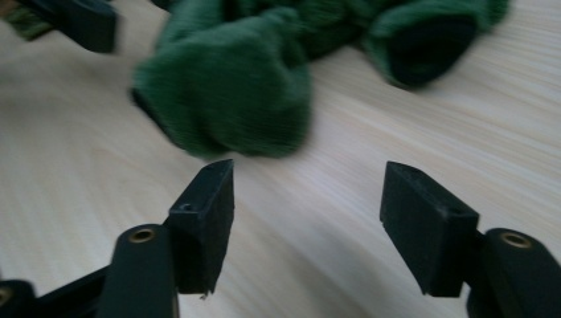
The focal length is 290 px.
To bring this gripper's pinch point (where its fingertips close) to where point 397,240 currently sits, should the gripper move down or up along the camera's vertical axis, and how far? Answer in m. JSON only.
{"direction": "down", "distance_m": 0.018}

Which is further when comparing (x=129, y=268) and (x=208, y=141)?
(x=208, y=141)

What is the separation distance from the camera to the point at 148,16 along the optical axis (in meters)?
0.270

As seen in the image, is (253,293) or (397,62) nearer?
(253,293)

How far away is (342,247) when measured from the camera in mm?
129

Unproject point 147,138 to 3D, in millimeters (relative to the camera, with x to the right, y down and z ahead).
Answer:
(-84, -13, 182)

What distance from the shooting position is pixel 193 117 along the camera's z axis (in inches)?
5.57

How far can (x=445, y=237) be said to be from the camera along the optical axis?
0.219ft

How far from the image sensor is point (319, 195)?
0.145 m

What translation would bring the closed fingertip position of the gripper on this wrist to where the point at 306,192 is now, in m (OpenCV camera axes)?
(0.005, 0.011, 0.034)

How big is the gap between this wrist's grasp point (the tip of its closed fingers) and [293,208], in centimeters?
3.5

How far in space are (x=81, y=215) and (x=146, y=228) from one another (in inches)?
4.82

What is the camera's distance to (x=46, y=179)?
175 millimetres

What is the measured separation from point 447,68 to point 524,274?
0.455 feet

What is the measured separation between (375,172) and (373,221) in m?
0.027

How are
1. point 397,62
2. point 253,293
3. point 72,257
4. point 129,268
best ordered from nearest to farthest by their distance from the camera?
point 129,268 → point 253,293 → point 72,257 → point 397,62

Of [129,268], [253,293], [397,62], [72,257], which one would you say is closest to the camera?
[129,268]

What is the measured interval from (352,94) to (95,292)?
160 millimetres

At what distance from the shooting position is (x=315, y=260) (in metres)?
0.127

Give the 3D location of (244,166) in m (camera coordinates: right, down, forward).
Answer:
(-0.020, 0.004, 0.161)

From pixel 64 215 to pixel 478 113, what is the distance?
237 millimetres

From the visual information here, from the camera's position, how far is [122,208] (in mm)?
155

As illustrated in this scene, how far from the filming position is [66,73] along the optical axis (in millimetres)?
237

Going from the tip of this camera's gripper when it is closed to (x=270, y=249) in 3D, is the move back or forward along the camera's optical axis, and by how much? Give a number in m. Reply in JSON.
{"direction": "forward", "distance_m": 0.020}

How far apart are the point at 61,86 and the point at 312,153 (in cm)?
21.1

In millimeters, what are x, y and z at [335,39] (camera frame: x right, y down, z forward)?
(37, -81, 193)

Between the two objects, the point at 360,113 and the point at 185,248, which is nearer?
the point at 185,248
